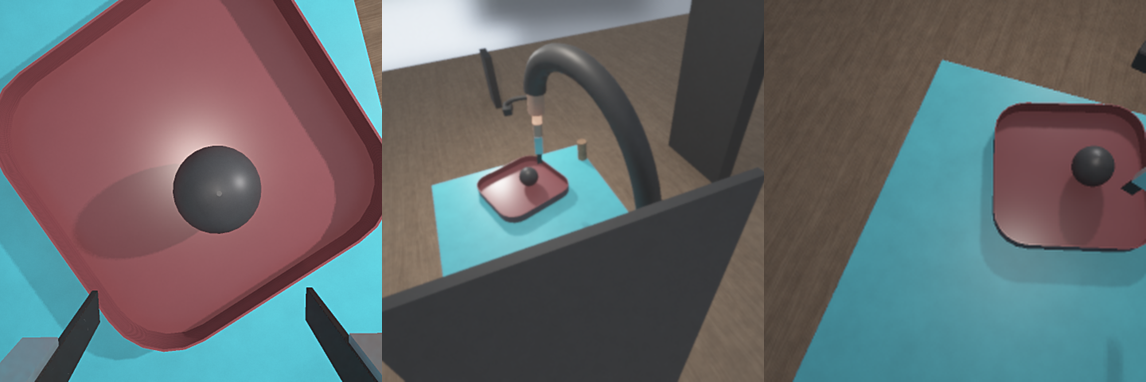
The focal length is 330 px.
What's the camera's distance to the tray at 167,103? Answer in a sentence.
The distance between the camera and the tray at 167,103 comes out to 0.299 m.
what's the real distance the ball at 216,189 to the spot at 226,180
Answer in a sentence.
The spot at 226,180 lies at a distance from the ball at 216,189 of about 0.010 m.
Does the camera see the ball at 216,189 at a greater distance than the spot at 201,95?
No
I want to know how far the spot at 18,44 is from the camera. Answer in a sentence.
In this image, the depth of the spot at 18,44 is roughly 0.302 m.
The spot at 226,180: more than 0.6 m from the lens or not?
No
